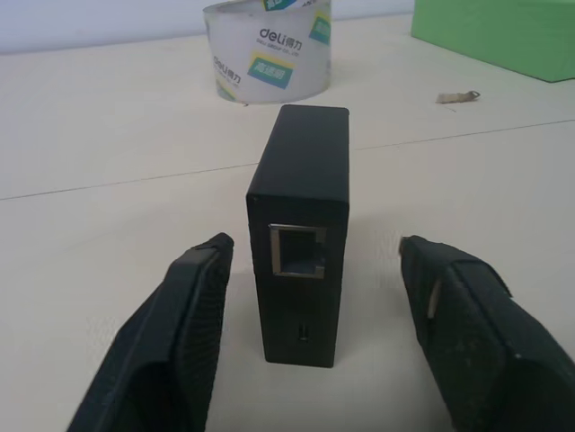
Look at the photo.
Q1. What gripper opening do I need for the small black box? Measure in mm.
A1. 21 millimeters

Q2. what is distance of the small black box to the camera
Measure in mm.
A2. 74 millimeters

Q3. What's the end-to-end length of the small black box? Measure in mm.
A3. 81 millimeters

